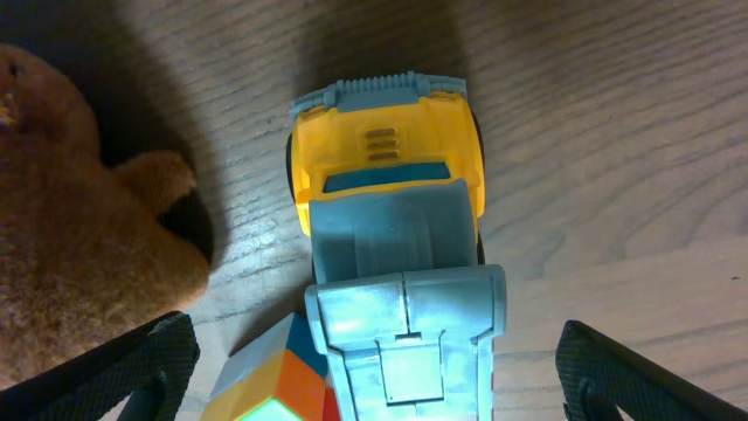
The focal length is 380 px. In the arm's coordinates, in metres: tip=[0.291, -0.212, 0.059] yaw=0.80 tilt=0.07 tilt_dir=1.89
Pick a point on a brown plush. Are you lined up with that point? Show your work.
Brown plush: pixel (99, 270)
Spot straight below the gripper: (369, 345)
Offset right in the picture ~ -0.080 m
Offset up in the picture ~ 0.008 m
Picture right, in the arm's axes = (cos(yaw), sin(yaw)) = (cos(0.80), sin(0.80)) = (0.697, 0.717)
Picture up, in the arm's axes = (-sin(yaw), cos(yaw)) = (-0.717, 0.697)
Move = offset right * picture right + offset up * picture up = -0.080 * (0.697, 0.717) + 0.008 * (-0.717, 0.697) = (-0.061, -0.052) m
New position = tip + move = (0.291, -0.212) + (-0.061, -0.052) = (0.230, -0.264) m
Distance to move = sqrt((-0.061)**2 + (-0.052)**2) = 0.080 m
Lined up (within 0.02 m)? 0.080 >= 0.02, so no
